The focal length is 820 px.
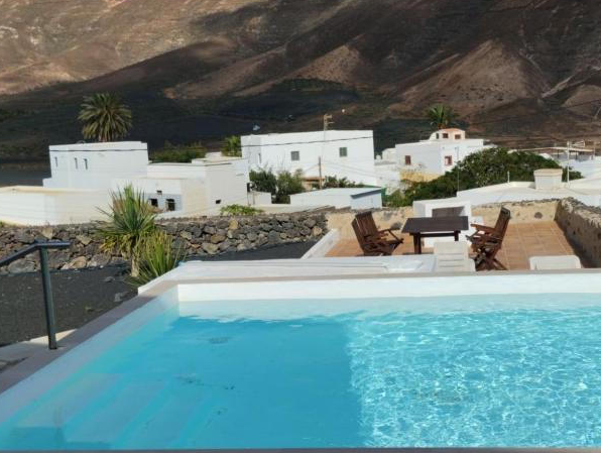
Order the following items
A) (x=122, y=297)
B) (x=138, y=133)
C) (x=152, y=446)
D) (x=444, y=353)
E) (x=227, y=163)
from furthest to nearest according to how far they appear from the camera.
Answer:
1. (x=138, y=133)
2. (x=227, y=163)
3. (x=122, y=297)
4. (x=444, y=353)
5. (x=152, y=446)

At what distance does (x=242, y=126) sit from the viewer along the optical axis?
7609 centimetres

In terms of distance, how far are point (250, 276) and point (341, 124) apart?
6433 centimetres

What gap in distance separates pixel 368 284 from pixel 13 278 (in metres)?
7.36

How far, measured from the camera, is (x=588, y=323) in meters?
6.38

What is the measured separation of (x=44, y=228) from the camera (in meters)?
14.0

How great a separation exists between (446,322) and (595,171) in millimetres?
31104

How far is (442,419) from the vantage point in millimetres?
4880

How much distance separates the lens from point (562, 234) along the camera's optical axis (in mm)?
13019

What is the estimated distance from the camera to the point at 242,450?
3213mm

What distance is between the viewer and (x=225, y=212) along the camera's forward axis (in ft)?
82.6

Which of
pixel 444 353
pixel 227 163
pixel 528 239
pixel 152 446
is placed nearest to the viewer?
pixel 152 446

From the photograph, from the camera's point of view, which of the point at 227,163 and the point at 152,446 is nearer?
the point at 152,446

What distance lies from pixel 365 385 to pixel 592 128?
191ft

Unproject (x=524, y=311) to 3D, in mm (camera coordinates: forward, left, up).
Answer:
(6647, -1860, -704)

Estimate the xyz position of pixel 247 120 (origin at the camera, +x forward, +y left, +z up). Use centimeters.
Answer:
(7957, 508, 1027)

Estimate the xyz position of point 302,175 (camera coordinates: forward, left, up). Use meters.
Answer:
(44.30, -0.10, 2.79)

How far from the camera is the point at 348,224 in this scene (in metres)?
15.0

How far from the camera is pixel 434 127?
65978mm

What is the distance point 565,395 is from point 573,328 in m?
1.34

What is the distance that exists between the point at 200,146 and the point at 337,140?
20745 mm

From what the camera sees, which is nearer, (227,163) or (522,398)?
(522,398)

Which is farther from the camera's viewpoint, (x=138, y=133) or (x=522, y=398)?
(x=138, y=133)
